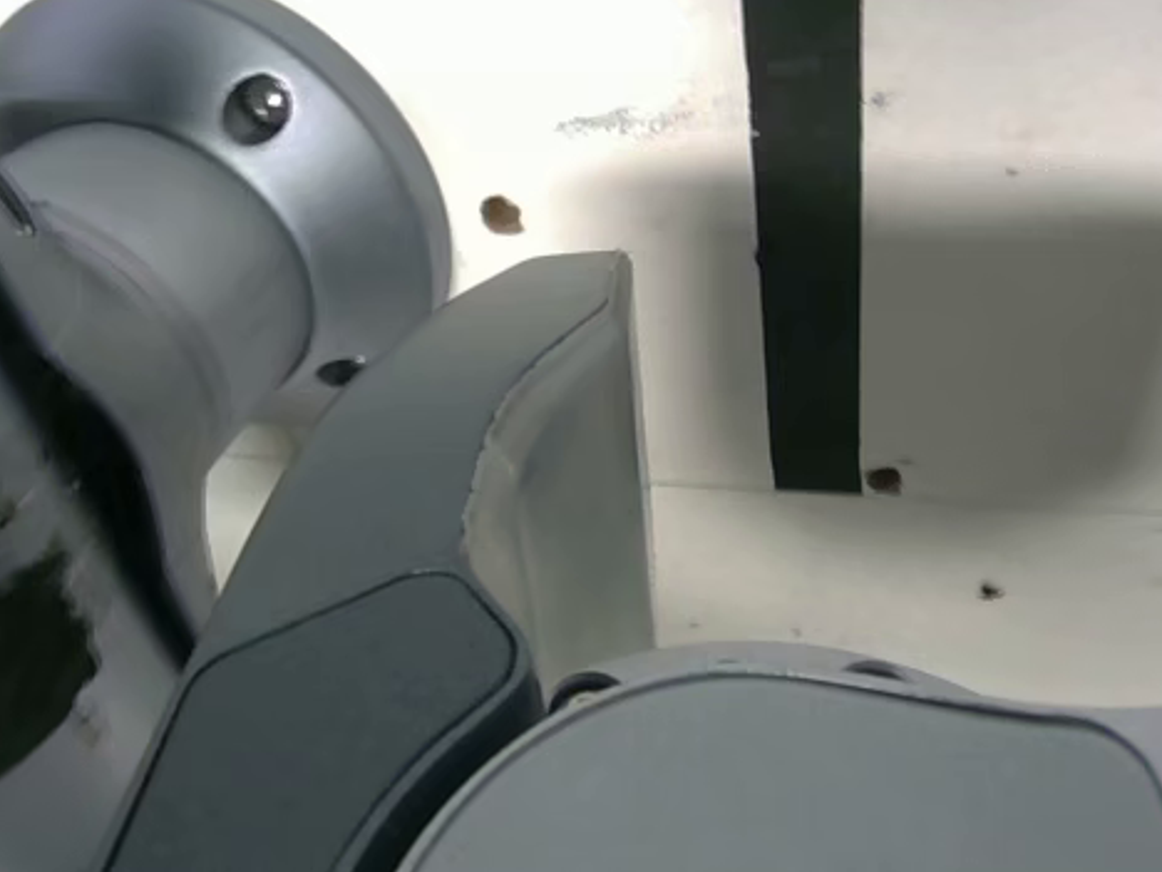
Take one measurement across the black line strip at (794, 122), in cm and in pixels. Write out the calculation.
Physical span ≈ 1.9 cm
Edge pixels: (754, 124), (860, 121)
Span in pixels = √((860 - 754)² + (124 - 121)²) = 106 px
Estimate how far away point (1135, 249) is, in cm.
17.6
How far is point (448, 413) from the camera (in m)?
0.089
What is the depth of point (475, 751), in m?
0.065
